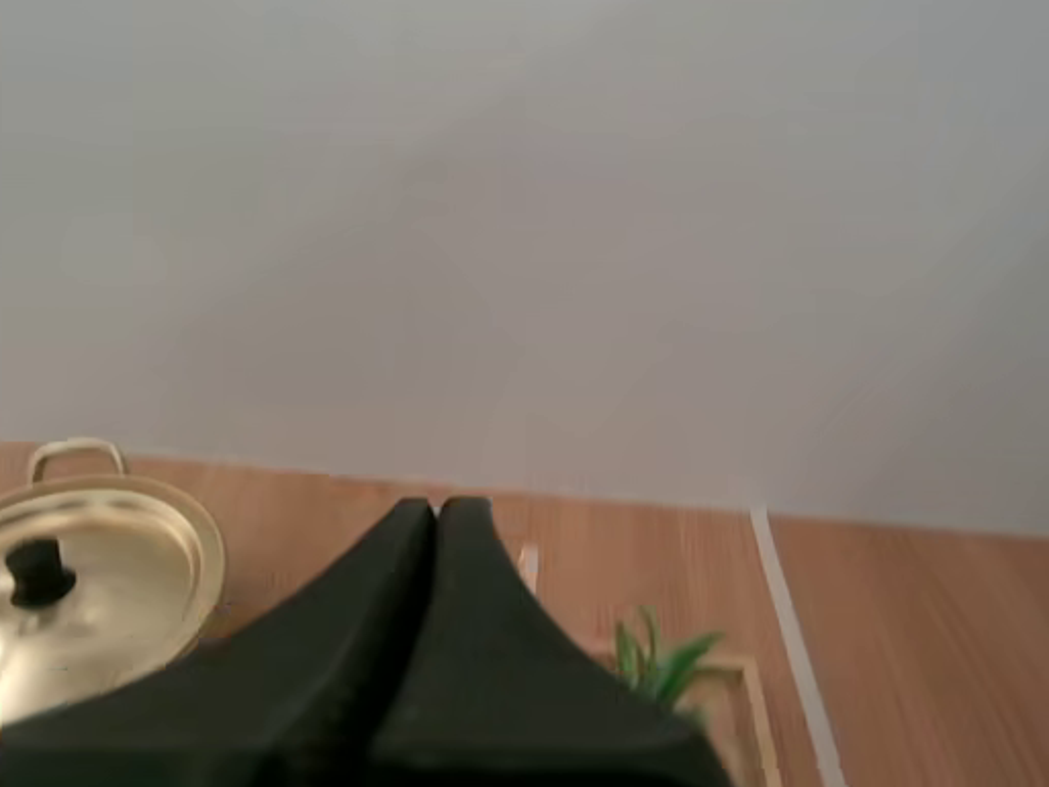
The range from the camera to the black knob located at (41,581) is 34.8 cm.
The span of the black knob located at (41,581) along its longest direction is 2.9 cm.
